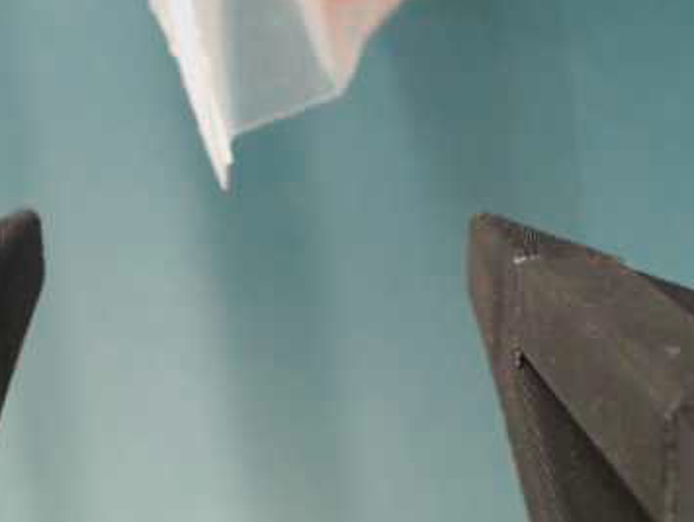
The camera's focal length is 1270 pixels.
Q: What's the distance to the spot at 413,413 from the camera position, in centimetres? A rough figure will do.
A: ~39 cm
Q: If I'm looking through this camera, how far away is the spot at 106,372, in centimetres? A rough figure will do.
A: ~38 cm
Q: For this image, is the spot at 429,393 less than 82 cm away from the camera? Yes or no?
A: yes
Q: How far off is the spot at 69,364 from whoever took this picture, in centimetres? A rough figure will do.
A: ~38 cm
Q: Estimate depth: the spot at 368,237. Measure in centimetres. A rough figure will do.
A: ~37 cm
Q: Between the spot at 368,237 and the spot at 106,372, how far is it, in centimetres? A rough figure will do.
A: ~9 cm
